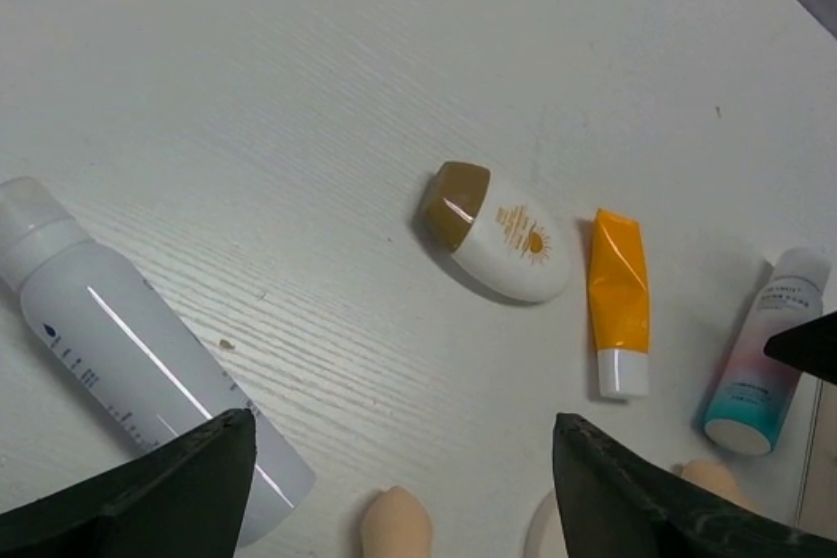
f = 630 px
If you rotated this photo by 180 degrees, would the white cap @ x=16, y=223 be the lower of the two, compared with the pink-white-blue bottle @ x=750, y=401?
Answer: Yes
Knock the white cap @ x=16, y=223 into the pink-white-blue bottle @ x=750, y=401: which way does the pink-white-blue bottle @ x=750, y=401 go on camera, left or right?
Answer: Right
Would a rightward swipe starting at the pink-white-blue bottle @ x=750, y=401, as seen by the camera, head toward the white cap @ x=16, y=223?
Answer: No
